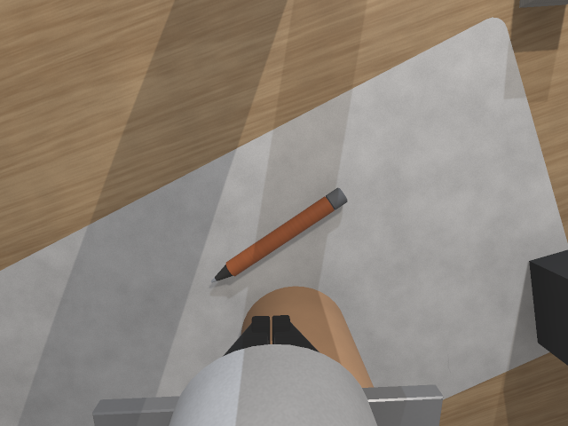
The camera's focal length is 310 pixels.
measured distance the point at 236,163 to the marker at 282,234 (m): 0.064
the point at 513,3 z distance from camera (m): 0.223
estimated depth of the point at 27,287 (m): 0.251
